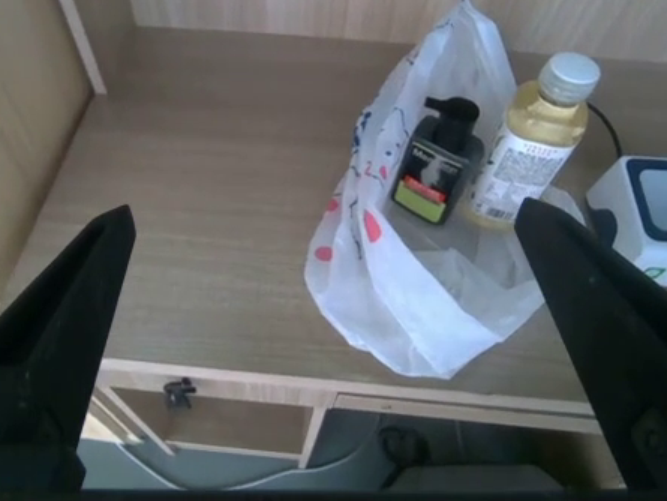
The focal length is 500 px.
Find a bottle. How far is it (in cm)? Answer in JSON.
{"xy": [544, 117], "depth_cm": 39.4}
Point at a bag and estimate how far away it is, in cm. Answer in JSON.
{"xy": [424, 291], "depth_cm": 36.6}
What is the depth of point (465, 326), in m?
0.36
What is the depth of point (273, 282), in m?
0.47
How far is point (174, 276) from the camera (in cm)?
46.7
